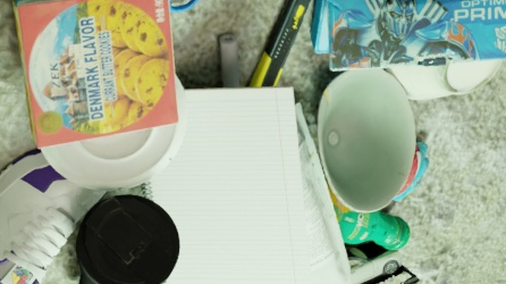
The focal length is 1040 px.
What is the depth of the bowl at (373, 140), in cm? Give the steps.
Opposite edges: (369, 67), (369, 212)
Real size ≈ 17.1 cm
Size in pixels = 212 − 67 = 145 px
Distance from the camera = focal length × real size ÷ size in pixels = 1040 × 17.1 ÷ 145 = 122.6 cm
